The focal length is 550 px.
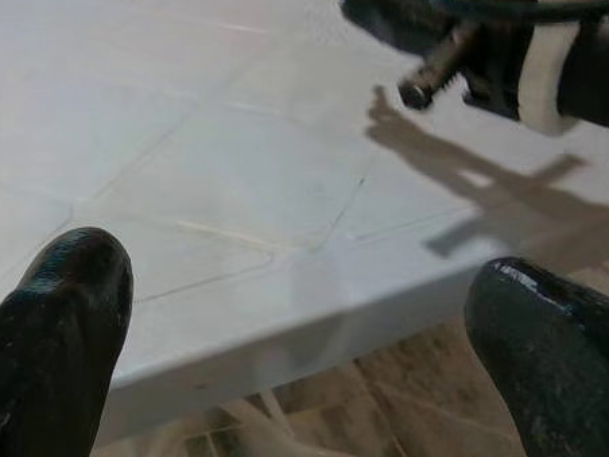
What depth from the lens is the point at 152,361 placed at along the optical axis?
0.624 ft

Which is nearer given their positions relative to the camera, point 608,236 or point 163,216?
point 163,216

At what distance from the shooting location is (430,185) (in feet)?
0.937

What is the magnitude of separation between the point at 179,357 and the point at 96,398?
4.54 inches

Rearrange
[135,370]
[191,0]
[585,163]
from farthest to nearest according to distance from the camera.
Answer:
1. [191,0]
2. [585,163]
3. [135,370]

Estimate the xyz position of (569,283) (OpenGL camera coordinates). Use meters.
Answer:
(0.040, -0.008, -0.085)

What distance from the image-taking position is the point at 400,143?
1.027ft

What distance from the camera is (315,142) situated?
12.04 inches

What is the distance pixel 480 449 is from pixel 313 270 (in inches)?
33.14

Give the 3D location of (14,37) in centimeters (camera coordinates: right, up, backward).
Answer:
(-20.9, 13.8, -38.0)

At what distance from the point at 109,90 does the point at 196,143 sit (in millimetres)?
81

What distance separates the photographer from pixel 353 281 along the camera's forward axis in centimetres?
23.0

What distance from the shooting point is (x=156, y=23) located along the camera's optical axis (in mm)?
415

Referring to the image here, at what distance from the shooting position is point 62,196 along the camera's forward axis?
25.3 centimetres

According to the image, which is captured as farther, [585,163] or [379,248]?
[585,163]

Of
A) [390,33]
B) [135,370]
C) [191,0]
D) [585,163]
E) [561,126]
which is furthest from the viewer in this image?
[191,0]

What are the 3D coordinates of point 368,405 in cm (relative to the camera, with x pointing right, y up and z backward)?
(11.2, -31.4, -96.4)

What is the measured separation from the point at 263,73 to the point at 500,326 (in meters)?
0.301

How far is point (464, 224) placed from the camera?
0.865ft

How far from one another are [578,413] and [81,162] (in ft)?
0.847

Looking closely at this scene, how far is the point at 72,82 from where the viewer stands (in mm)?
334

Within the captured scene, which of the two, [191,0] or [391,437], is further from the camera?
[391,437]

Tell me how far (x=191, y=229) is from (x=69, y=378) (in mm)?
177
